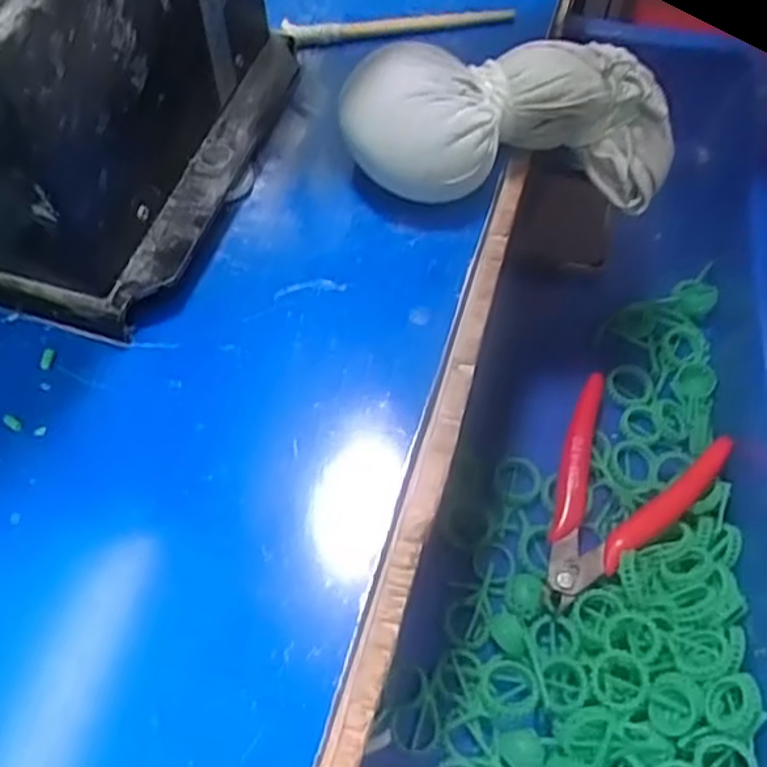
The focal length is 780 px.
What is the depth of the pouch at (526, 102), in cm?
30.3
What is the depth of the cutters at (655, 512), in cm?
37.5
